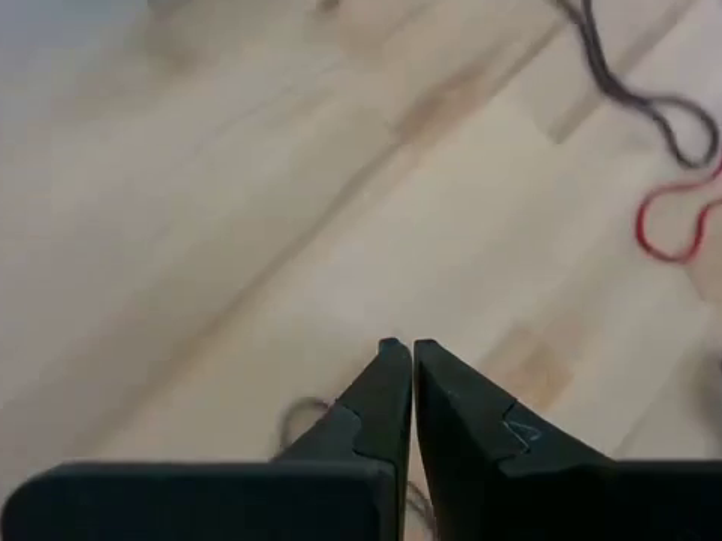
the spot at (560, 424) observed depth (centimetres): 23.7
proximity winner the spot at (439, 71) vs the spot at (152, 139): spot at (152, 139)
viewer distance to the spot at (360, 221) (centimetres): 21.9
the spot at (310, 287) vs the spot at (698, 322) farther: spot at (698, 322)
the spot at (292, 93) range from camera (centimetres): 21.6
